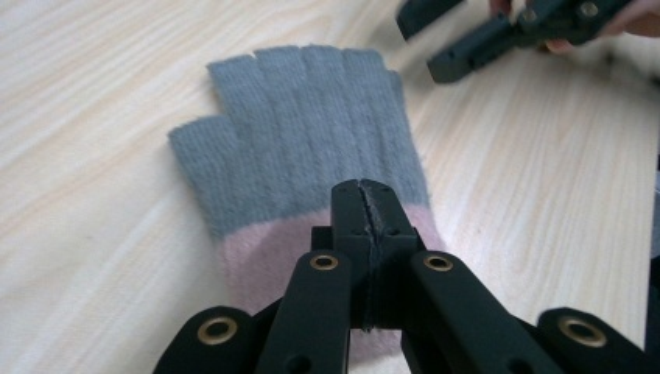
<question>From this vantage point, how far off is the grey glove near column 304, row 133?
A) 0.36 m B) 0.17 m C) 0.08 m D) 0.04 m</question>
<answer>B) 0.17 m</answer>
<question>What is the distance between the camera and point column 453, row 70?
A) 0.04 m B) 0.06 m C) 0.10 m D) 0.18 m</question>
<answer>D) 0.18 m</answer>
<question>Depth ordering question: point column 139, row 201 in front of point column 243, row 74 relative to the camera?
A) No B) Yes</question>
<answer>B) Yes</answer>
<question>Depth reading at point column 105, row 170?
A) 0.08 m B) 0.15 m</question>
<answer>B) 0.15 m</answer>
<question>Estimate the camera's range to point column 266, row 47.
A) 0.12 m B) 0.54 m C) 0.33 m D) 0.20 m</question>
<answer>D) 0.20 m</answer>
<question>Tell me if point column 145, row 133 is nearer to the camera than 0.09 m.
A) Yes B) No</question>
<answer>B) No</answer>
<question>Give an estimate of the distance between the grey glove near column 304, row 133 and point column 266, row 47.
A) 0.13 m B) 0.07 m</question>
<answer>B) 0.07 m</answer>
